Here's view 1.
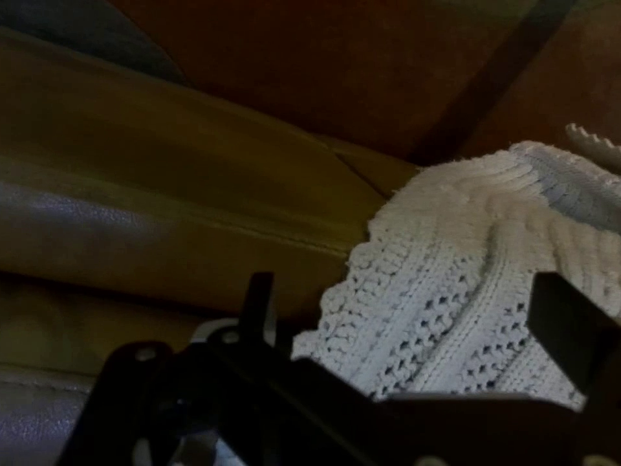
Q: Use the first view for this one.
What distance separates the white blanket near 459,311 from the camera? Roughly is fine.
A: Approx. 276 millimeters
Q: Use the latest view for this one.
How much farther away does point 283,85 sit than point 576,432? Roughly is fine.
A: Approx. 813 millimeters
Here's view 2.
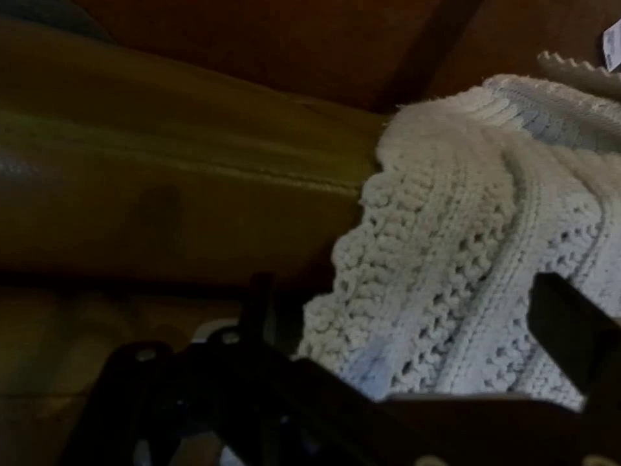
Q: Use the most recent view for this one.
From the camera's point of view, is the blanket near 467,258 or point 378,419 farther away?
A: The blanket near 467,258
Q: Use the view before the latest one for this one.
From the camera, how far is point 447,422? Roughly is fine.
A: Approx. 89 millimeters
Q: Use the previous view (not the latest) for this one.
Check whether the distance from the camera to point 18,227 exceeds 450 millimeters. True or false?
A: False
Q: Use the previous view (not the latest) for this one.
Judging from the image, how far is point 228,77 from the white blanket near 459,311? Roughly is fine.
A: Approx. 714 millimeters
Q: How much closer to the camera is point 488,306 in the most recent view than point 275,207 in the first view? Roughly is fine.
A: 37 millimeters
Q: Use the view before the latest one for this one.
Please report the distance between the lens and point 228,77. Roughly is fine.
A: Approx. 865 millimeters
